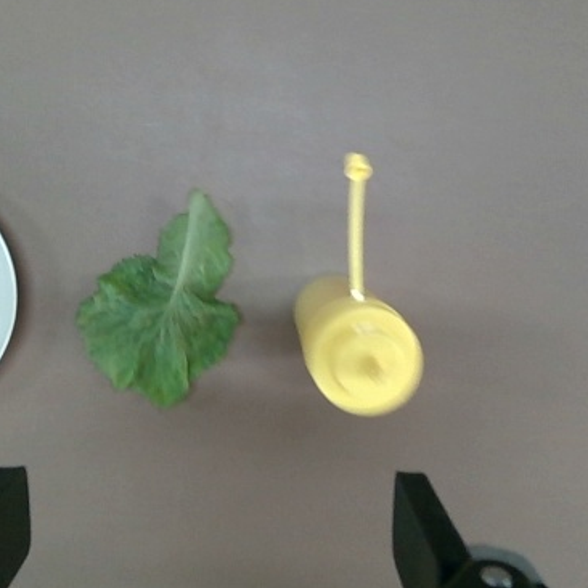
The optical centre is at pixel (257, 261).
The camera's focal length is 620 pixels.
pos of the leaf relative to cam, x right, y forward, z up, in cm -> -8.1, 49.3, -5.2
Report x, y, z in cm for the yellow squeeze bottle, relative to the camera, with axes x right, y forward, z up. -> 5.6, 33.5, -4.8
